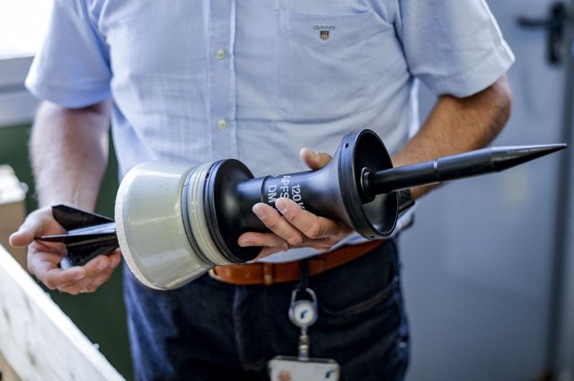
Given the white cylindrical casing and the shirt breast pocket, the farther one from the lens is the shirt breast pocket.
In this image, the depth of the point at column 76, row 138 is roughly 6 feet.
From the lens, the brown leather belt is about 6 feet away.
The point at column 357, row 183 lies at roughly 4 feet from the camera.
